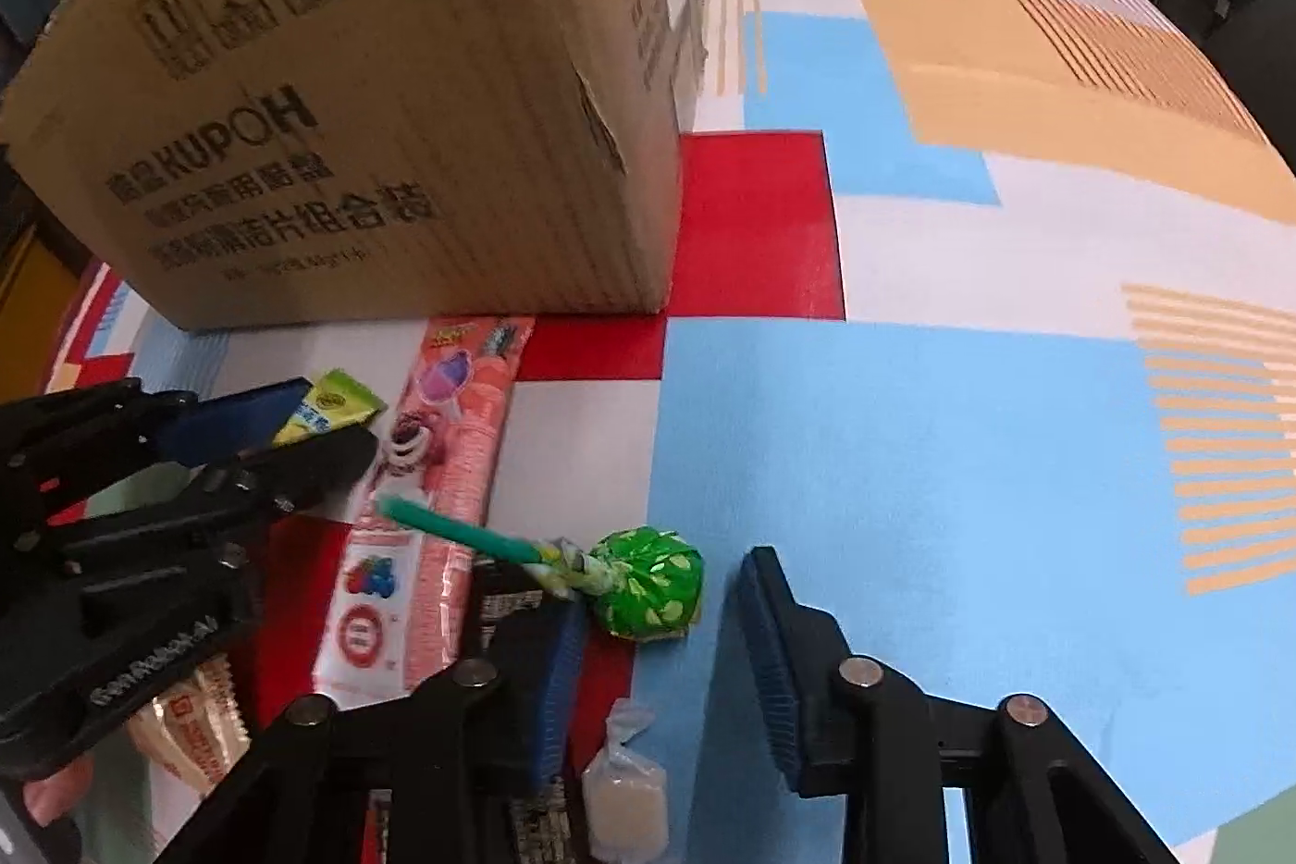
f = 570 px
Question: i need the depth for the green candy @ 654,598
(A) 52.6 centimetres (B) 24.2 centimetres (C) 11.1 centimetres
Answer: (C) 11.1 centimetres

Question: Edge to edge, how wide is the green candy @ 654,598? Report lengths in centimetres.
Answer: 1.8 centimetres.

